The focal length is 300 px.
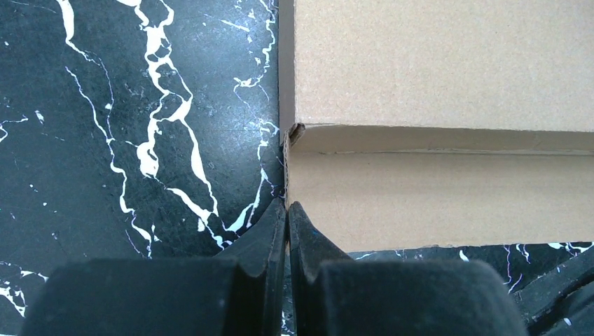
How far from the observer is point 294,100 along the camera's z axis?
0.120 meters

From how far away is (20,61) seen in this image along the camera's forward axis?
6.67 inches

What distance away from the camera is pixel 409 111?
127 millimetres

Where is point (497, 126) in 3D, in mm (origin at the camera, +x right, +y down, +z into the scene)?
(91, -20, 132)

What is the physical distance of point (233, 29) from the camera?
186 millimetres

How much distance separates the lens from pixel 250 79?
186mm

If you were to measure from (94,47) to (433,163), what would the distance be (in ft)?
0.719

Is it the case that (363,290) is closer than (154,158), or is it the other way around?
(363,290)

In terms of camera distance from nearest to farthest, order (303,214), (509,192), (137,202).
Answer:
(303,214), (137,202), (509,192)

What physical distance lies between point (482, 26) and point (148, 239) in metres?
0.205

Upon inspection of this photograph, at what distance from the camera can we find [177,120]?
18.0 centimetres

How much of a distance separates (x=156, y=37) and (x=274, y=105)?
81mm

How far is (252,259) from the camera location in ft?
0.256

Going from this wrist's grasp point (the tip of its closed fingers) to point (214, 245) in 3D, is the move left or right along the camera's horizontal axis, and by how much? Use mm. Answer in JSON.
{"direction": "left", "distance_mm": 44}

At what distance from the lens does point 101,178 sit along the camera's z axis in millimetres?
174

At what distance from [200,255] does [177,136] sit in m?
0.072

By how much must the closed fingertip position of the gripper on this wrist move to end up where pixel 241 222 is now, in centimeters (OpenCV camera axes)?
(-2.8, 1.3, 3.4)

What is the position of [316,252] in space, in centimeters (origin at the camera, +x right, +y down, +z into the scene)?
(0.7, 2.2, 8.3)

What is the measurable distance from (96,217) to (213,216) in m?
0.067

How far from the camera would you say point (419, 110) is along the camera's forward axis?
128 millimetres

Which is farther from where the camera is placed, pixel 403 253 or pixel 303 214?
pixel 403 253

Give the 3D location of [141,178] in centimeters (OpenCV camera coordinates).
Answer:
(-8.8, 0.5, 17.7)

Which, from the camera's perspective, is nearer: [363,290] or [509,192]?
[363,290]

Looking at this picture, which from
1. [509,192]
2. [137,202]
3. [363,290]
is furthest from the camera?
[509,192]

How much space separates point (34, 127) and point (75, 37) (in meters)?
0.057

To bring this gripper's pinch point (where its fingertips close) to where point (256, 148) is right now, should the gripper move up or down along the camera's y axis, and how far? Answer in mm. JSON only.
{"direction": "up", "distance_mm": 31}

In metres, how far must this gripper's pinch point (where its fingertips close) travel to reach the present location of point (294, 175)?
0.039
